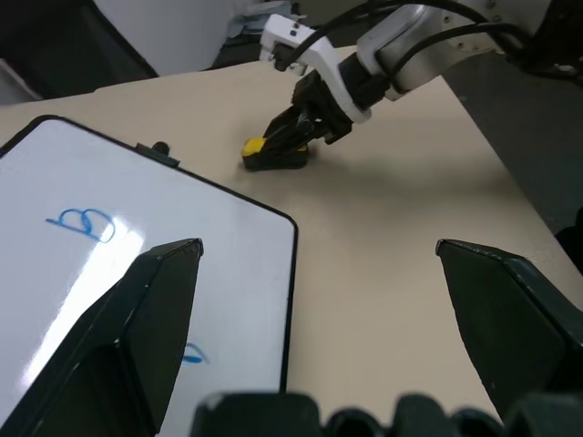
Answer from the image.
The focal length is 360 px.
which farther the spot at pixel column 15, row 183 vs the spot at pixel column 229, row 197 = the spot at pixel column 229, row 197
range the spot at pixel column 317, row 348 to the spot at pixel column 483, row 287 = 0.168 meters
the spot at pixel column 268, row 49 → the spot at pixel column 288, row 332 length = 0.222 meters
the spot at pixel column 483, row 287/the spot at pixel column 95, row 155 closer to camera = the spot at pixel column 483, row 287
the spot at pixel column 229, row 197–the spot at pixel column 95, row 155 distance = 0.099 meters
